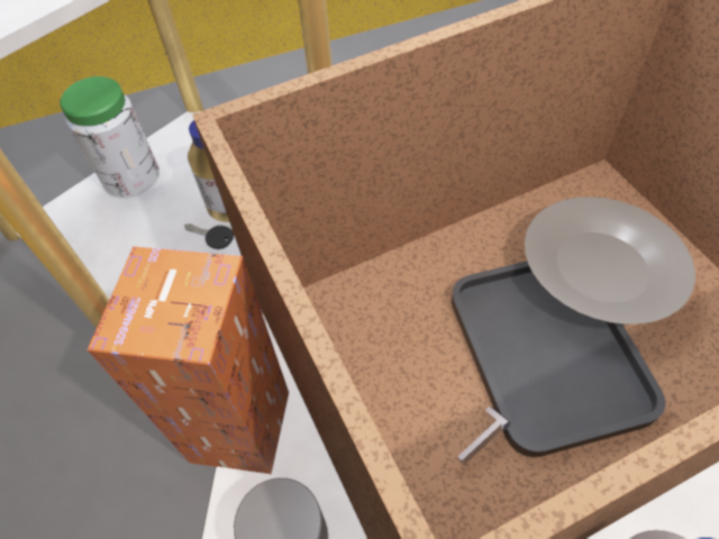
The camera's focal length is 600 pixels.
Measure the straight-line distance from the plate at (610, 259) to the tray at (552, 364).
About 115 millimetres.
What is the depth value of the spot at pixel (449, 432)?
About 474 millimetres.
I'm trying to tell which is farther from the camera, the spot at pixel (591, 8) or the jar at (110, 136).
The jar at (110, 136).
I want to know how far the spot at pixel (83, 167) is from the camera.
About 668 millimetres.
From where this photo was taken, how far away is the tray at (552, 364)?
About 500 millimetres.
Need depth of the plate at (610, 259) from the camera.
About 539 millimetres.
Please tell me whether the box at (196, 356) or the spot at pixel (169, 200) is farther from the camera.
The spot at pixel (169, 200).
